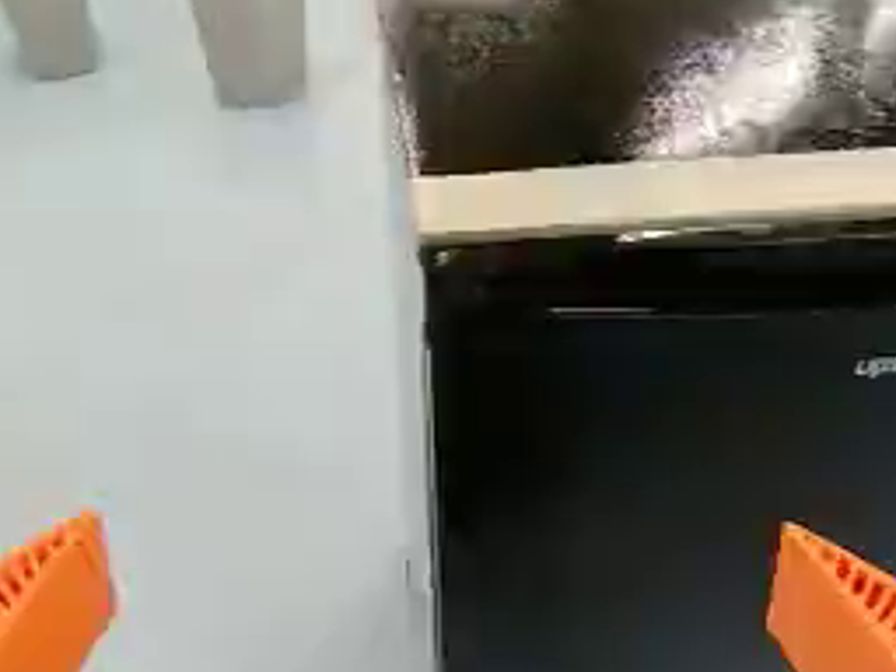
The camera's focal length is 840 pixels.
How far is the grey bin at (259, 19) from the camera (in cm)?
211.2
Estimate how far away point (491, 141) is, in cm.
43.1
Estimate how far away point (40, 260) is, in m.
1.736
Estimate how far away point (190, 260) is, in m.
1.736
